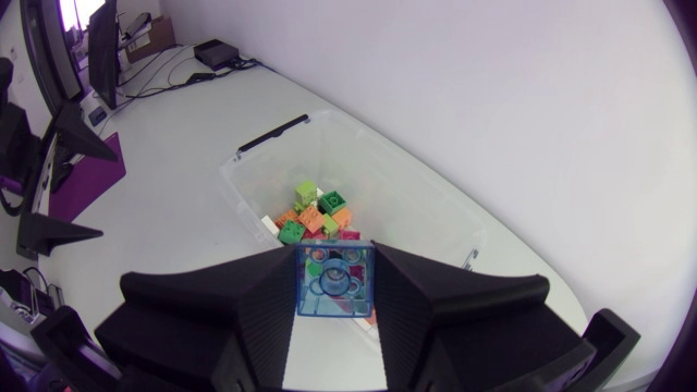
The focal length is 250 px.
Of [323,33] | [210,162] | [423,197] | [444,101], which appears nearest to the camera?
[423,197]

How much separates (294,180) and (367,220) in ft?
0.436

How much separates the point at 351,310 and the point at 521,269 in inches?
19.92

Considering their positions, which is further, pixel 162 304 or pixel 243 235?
pixel 243 235

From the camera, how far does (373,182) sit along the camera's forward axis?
34.8 cm

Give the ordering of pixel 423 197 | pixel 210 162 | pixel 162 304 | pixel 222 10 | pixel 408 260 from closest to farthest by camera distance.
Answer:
pixel 162 304
pixel 408 260
pixel 423 197
pixel 210 162
pixel 222 10

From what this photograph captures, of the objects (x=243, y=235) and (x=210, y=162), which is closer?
(x=243, y=235)

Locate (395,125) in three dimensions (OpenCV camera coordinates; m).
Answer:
(0.137, -0.138, 0.572)

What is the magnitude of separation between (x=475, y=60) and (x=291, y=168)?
36.7 cm

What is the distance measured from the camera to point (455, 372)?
0.099 feet

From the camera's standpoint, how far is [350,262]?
0.095 metres

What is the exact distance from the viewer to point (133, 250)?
13.59 inches

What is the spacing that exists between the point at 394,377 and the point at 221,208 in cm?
44.3

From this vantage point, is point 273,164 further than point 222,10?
No

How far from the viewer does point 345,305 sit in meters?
0.093

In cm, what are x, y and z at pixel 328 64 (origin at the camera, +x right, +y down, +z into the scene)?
(-2.8, -31.6, 60.6)

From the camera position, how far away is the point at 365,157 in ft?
1.108

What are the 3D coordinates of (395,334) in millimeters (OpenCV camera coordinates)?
(18, 46, 64)

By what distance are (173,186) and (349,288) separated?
50.7cm

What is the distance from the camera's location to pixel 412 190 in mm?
303

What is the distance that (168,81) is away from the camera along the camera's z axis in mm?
734

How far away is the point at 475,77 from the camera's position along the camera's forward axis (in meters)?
0.369

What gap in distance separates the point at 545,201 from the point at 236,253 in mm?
598
